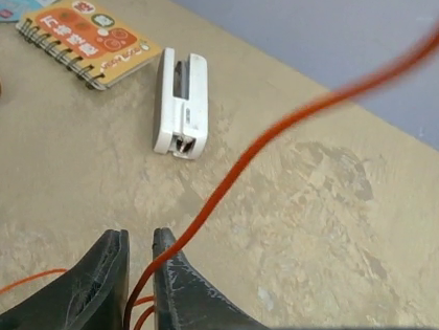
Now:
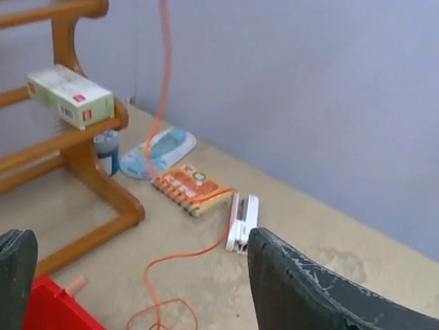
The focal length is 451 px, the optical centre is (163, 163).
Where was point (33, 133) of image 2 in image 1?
out of view
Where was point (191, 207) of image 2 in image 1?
[91, 74]
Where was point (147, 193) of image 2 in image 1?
[10, 46]
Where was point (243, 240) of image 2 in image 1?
[186, 133]
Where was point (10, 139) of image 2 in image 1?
out of view
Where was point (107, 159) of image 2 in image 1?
out of view
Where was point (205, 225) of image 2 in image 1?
[116, 106]
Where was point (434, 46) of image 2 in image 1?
out of view
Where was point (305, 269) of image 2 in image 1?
on the gripper
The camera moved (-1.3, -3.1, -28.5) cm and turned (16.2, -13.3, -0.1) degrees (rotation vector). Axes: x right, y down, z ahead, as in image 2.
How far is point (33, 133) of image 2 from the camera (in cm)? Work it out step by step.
In image 1: out of view, so can't triangulate
Depth ≈ 66.4 cm
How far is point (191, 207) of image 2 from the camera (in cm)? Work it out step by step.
In image 1: (91, 74)
Lens distortion: small
With the camera's turn undone = (91, 74) rotated by (-16.2, 13.3, 0.1) degrees = (197, 204)
Disparity in x = 197 - 191 = 6 px, too small to triangulate
Depth ≈ 66.1 cm
